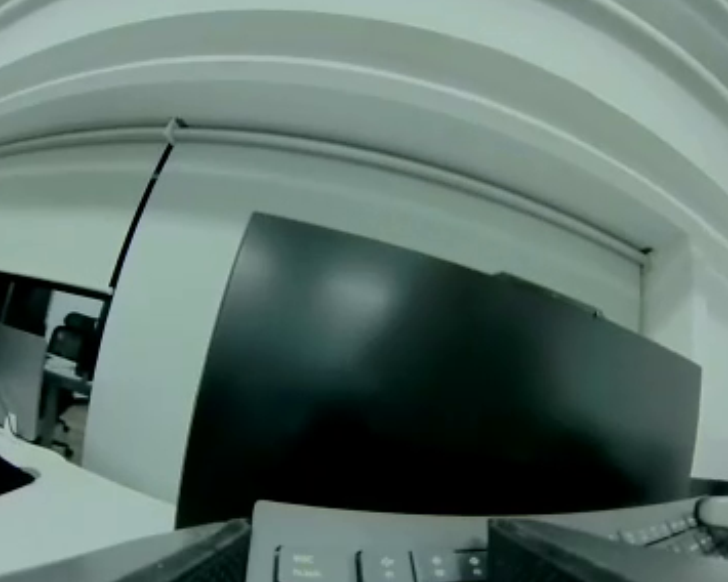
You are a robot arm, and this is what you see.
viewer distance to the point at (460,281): 25.3 cm
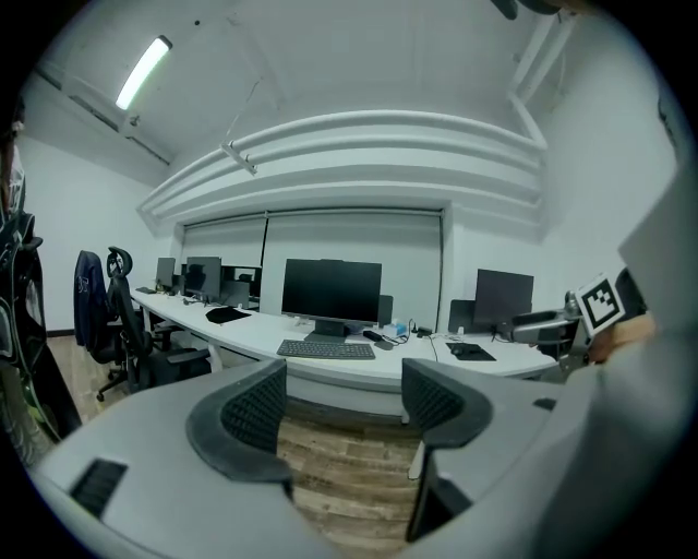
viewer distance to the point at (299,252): 158.4 cm
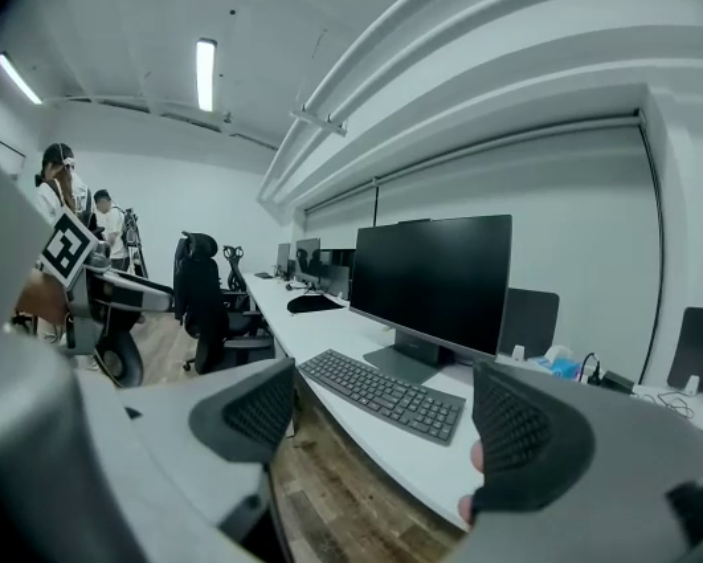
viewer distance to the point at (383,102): 107.4 cm
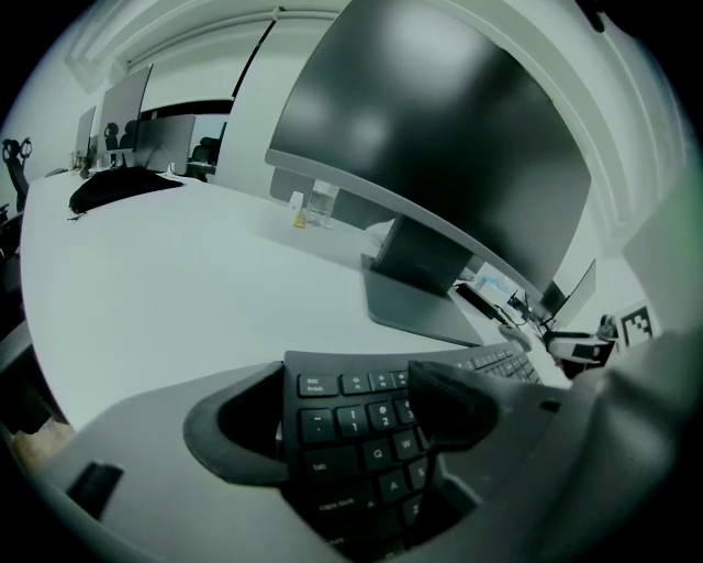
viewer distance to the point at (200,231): 19.9 cm
